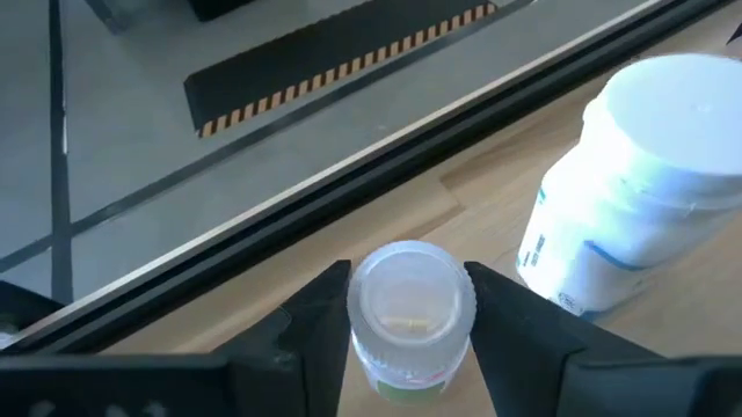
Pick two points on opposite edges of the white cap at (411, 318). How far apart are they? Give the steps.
Physical span ≈ 3.1 cm
Edge pixels: (411, 241), (411, 373)
Span in the image = 373 - 241 = 132 px
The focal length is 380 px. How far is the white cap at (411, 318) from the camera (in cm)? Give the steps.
Depth = focal length * physical span / span in the image = 380 * 3.1 / 132 = 8.9 cm
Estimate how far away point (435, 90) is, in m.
1.547
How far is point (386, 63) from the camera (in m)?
1.693
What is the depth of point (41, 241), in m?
1.497
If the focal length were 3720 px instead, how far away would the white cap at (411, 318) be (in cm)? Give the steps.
Depth = focal length * physical span / span in the image = 3720 * 3.1 / 132 = 87.4 cm
